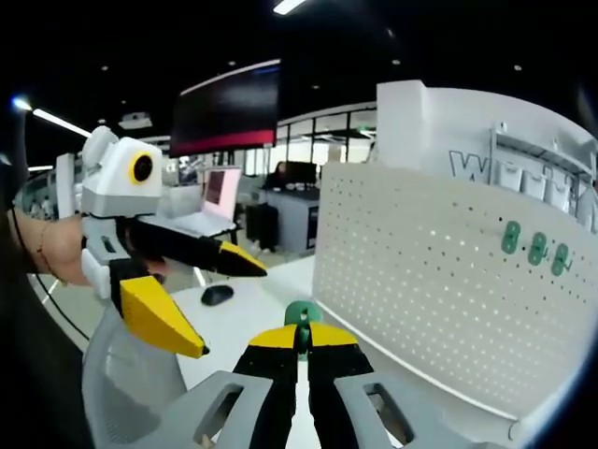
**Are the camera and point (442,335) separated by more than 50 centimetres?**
no

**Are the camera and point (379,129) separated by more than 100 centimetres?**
yes

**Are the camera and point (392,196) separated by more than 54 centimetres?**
no

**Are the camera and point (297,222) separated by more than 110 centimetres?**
yes

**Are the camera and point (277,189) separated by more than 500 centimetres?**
no

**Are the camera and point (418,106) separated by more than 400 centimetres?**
no

